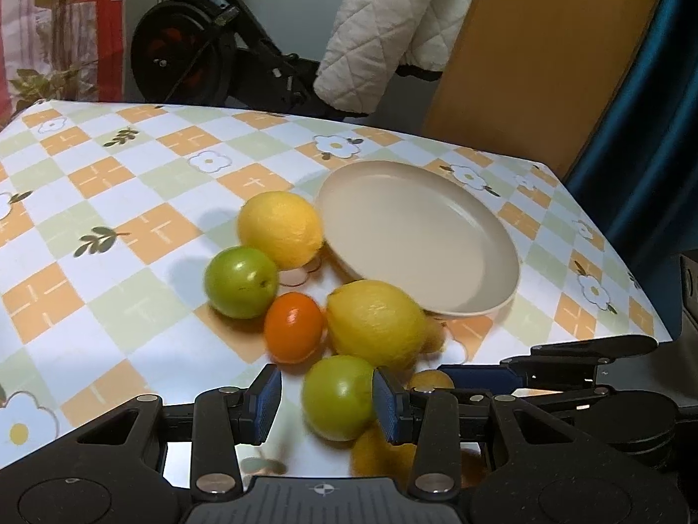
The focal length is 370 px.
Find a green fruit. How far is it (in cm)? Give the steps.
Position in the image: (339, 397)
Edge pixels: (338, 355), (338, 442)
Size in pixels = 442 − 355 = 87 px
Physical size ≈ 4.6 cm
Distance from the camera = focal length × physical size ÷ size in pixels = 370 × 4.6 ÷ 87 = 19.6 cm
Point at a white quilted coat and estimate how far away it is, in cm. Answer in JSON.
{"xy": [384, 24], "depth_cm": 63.0}
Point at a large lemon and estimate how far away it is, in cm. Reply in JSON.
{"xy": [374, 323], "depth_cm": 20.7}
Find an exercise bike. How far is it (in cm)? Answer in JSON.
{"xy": [195, 49], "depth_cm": 96.2}
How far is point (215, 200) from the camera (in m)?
0.313
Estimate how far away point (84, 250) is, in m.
0.246
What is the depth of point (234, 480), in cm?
5.9
